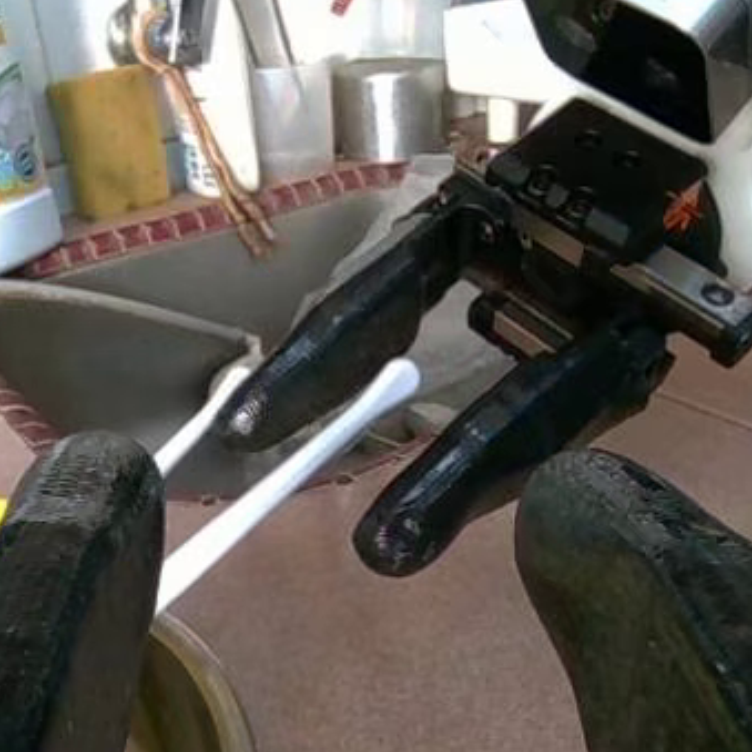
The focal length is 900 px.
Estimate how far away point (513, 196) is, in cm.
20.8
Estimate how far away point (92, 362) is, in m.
0.559
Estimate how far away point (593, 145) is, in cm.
20.4
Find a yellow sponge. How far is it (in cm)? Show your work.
Position in the image: (107, 118)
Edges: (96, 74), (130, 210)
Size in pixels = sqrt((130 - 96)^2 + (210 - 74)^2) = 140 px
Physical size ≈ 8.8 cm
Distance from the camera = focal length * physical size / size in pixels = 900 * 8.8 / 140 = 56.6 cm
